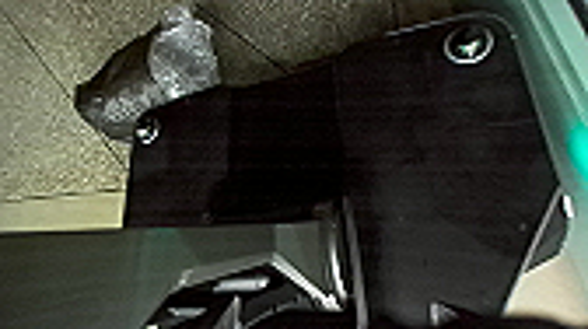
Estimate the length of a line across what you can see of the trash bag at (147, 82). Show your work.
Actual size ≈ 35.8 cm
Endpoints: (96, 123), (211, 32)
Apparent size = √((211 - 96)² + (123 - 32)²) = 147 px
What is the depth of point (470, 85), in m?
0.403
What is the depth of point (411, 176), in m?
0.405
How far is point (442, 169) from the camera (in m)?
0.394
